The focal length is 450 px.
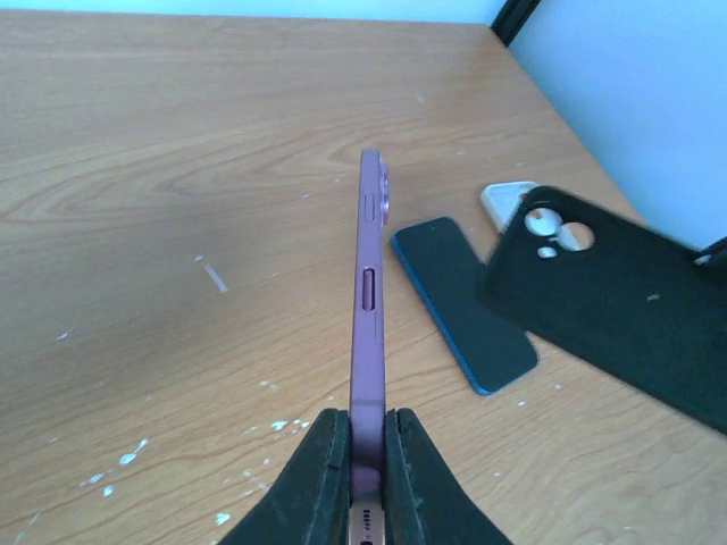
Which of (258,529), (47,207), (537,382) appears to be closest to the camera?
(258,529)

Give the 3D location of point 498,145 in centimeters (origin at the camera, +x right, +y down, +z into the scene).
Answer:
(15.3, -14.2, 49.1)

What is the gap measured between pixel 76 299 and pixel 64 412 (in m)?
0.07

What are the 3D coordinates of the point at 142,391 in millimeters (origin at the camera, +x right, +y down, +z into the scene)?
(-124, 67, 252)

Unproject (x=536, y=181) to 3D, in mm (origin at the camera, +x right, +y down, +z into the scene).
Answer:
(194, -102, 485)

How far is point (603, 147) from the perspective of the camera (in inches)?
23.25

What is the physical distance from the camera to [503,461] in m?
0.31

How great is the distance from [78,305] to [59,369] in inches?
1.53

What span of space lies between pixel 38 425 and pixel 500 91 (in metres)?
0.56

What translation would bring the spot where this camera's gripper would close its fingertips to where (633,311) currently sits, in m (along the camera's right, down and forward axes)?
(0.129, -0.017, 0.115)

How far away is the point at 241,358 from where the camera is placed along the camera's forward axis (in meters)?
0.28

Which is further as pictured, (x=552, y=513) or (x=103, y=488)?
(x=552, y=513)

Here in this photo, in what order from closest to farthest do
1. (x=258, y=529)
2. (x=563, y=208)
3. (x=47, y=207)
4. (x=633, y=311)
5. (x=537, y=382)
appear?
(x=258, y=529) → (x=633, y=311) → (x=563, y=208) → (x=47, y=207) → (x=537, y=382)

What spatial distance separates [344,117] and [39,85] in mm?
245

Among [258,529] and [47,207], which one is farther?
[47,207]

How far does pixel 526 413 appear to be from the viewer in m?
0.33

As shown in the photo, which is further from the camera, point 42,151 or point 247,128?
point 247,128

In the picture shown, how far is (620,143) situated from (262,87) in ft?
1.51

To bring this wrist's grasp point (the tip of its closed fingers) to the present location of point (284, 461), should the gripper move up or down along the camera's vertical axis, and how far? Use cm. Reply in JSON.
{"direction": "down", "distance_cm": 7.6}

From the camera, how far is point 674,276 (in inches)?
8.46

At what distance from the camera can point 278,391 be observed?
27.9 centimetres

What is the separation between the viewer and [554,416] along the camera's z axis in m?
0.34

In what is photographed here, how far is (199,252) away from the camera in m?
0.31

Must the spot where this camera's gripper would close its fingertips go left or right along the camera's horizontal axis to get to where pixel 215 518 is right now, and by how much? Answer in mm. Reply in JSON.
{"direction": "left", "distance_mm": 78}

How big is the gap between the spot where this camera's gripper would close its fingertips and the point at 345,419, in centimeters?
1.2

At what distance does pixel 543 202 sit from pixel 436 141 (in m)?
0.25

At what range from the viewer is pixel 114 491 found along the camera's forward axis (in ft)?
0.74
